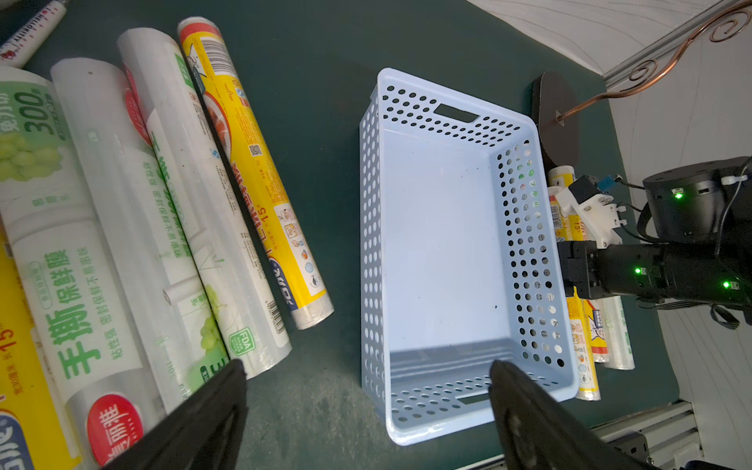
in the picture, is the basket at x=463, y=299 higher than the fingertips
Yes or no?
Yes.
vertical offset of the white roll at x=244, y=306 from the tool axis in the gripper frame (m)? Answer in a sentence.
It's 0.062 meters down in the gripper's frame.
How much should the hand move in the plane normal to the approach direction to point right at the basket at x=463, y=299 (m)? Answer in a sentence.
Shift 0.124 meters right and 0.154 meters down.
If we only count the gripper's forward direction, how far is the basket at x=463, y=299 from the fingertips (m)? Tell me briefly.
0.220 meters along the approach axis.
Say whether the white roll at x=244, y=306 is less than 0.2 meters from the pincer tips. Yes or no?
yes
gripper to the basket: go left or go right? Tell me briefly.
Right!
